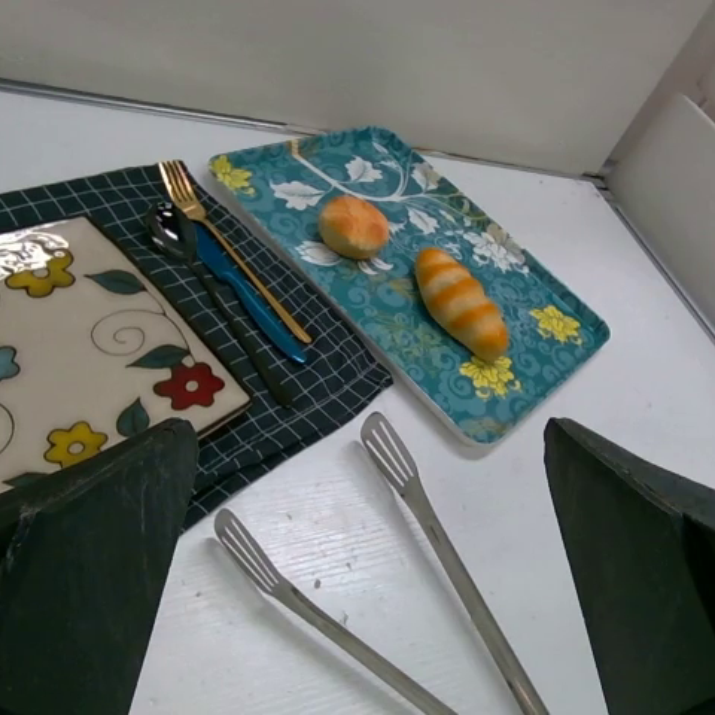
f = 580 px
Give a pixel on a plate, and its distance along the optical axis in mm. column 46, row 343, 377mm
